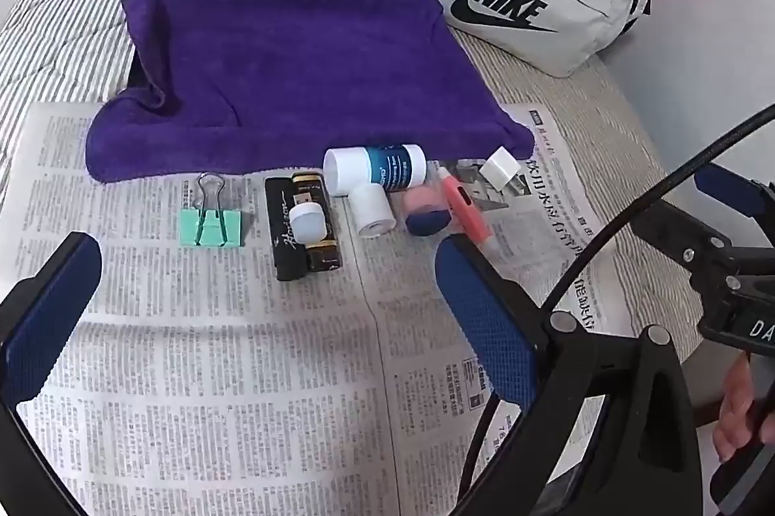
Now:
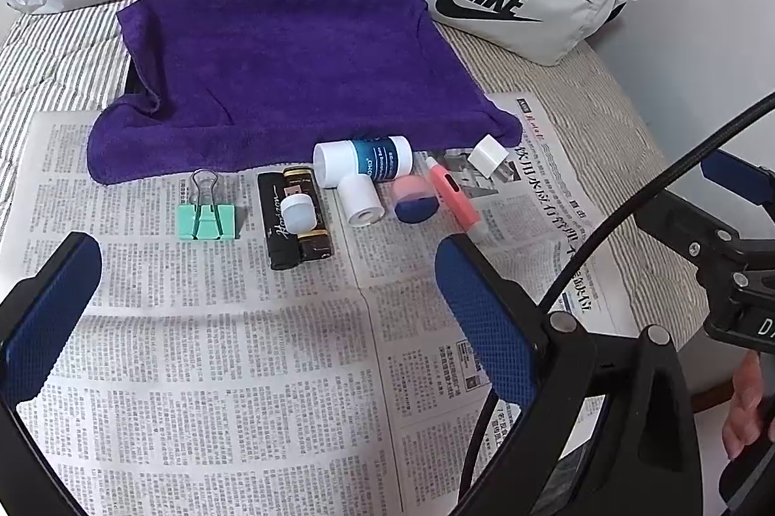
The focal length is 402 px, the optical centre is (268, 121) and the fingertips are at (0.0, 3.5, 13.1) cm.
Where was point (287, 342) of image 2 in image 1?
[292, 357]
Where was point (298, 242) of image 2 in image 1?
[306, 253]
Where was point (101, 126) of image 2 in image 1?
[102, 121]
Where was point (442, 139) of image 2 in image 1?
[455, 149]
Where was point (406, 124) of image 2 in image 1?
[419, 132]
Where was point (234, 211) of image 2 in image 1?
[240, 217]
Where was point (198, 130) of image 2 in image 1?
[204, 129]
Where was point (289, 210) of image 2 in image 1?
[299, 219]
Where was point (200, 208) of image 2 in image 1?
[204, 213]
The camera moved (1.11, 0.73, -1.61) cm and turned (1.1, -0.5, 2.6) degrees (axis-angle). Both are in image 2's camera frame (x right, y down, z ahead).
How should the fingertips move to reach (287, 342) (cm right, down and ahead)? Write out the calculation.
In image 1: (292, 357)
Lens distortion: too large to triangulate
Estimated depth ≈ 23.0 cm
Right of the camera ≈ 1.2 cm
Down from the camera ≈ 14.2 cm
From the fingertips = (right, down, depth) - fingertips = (1.2, 14.2, 23.0) - (0.0, 3.5, 13.1) = (1.2, 10.7, 9.9) cm
Between the fingers? no
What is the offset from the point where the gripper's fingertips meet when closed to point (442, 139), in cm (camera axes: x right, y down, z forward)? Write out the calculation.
In image 1: (455, 149)
Lens distortion: too large to triangulate
Estimated depth ≈ 34.3 cm
Right of the camera ≈ 15.9 cm
Down from the camera ≈ 1.6 cm
From the fingertips = (right, down, depth) - fingertips = (15.9, 1.6, 34.3) - (0.0, 3.5, 13.1) = (15.9, -1.9, 21.2) cm
Between the fingers? no
